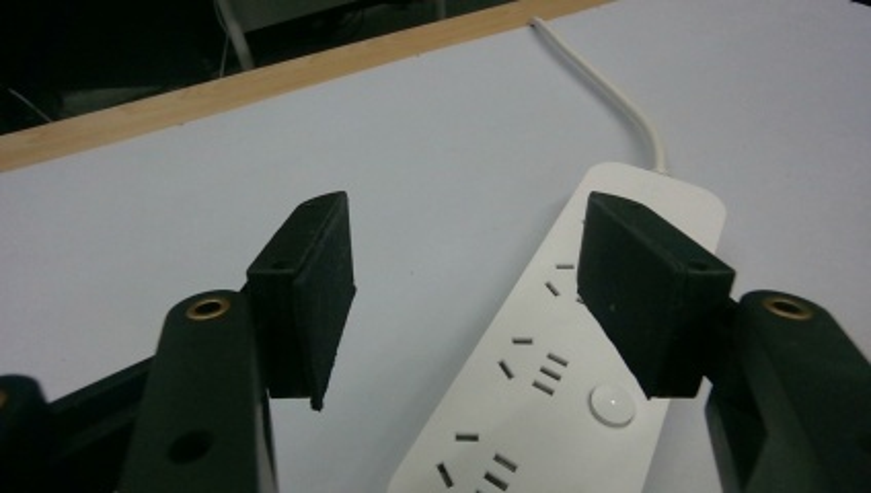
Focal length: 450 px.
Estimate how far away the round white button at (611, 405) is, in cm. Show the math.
Physical size ≈ 1.5 cm
Endpoints: (590, 405), (633, 405)
Size in the image = 633 - 590 = 43 px
Depth = focal length · physical size / size in the image = 450 · 1.5 / 43 = 15.7 cm
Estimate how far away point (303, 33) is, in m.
1.773
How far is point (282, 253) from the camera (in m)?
0.081
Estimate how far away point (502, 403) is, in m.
0.154
